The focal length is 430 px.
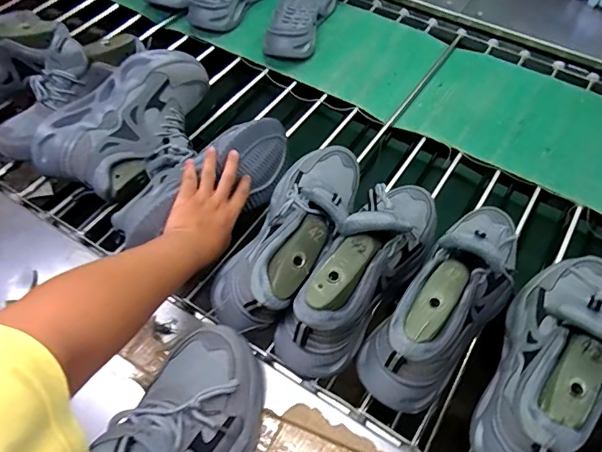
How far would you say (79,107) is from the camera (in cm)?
71.3

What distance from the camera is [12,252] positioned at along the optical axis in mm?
655

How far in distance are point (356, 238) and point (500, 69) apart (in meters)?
0.60

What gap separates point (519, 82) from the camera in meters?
0.84

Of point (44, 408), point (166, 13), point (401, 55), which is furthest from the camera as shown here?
point (166, 13)

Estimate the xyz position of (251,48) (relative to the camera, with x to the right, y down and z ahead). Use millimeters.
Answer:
(-101, -370, 940)

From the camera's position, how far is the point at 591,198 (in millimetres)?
673

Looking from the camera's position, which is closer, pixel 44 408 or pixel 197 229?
pixel 44 408

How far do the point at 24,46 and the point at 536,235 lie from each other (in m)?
1.12

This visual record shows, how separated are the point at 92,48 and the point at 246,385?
626 mm

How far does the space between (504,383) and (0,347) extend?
0.48 m

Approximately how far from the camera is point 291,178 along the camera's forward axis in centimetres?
63.3

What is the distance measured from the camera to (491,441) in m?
0.46

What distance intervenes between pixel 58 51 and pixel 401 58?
0.62 metres

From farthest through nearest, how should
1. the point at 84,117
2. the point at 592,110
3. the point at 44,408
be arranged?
1. the point at 592,110
2. the point at 84,117
3. the point at 44,408

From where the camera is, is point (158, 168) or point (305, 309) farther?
point (158, 168)

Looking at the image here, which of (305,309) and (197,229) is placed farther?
(197,229)

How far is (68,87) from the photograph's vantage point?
2.494ft

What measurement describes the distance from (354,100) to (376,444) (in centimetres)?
59.9

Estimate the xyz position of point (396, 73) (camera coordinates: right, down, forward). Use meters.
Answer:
(0.194, -0.302, 0.868)

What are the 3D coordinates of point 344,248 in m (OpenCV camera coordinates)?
(0.051, 0.026, 0.488)

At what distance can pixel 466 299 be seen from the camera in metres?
0.46

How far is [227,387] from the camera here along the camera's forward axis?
1.436 ft
